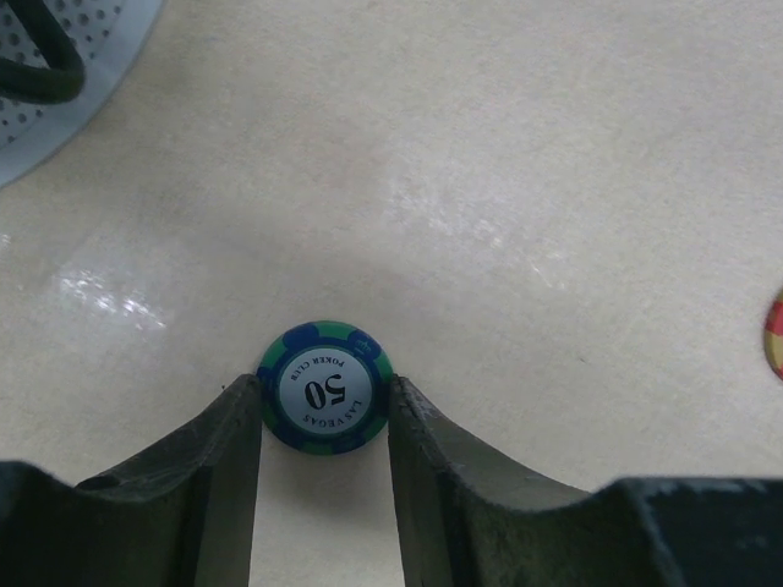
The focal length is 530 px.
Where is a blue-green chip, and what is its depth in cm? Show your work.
Pixel: (326, 369)
Edges: (324, 321), (324, 454)
Size in pixels = 454 − 321 = 133 px
Real size ≈ 3.9 cm
Depth = focal length × real size / size in pixels = 530 × 3.9 / 133 = 15.5 cm
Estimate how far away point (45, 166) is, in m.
0.141
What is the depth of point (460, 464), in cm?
8.4
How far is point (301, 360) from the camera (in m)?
0.147
